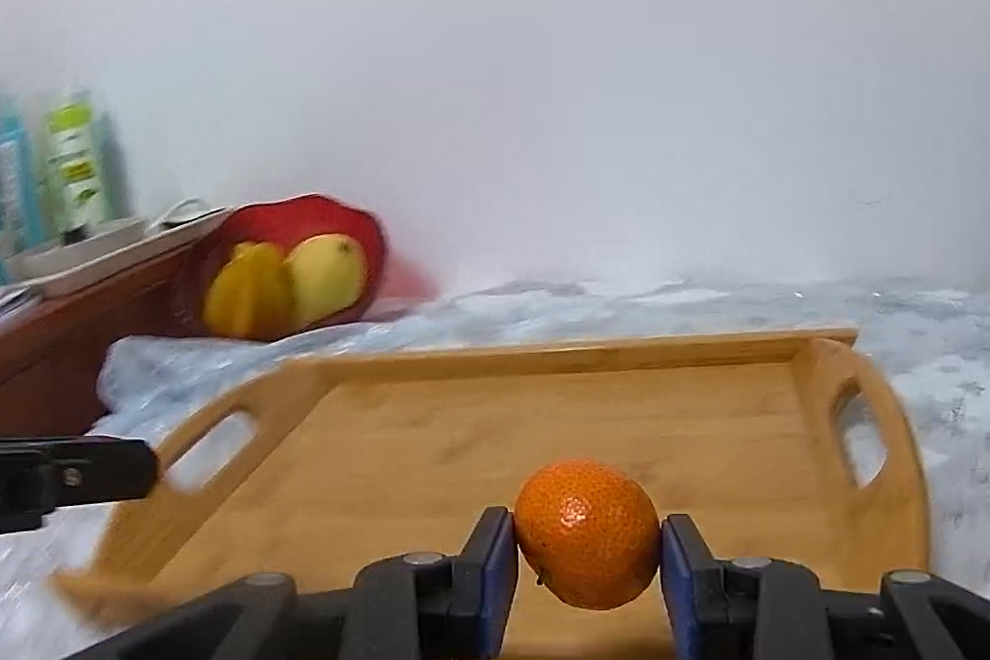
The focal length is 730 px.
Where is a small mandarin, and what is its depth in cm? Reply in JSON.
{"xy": [590, 544], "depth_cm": 13.3}
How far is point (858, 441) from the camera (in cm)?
32.1
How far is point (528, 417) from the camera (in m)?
0.399
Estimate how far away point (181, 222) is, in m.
0.775
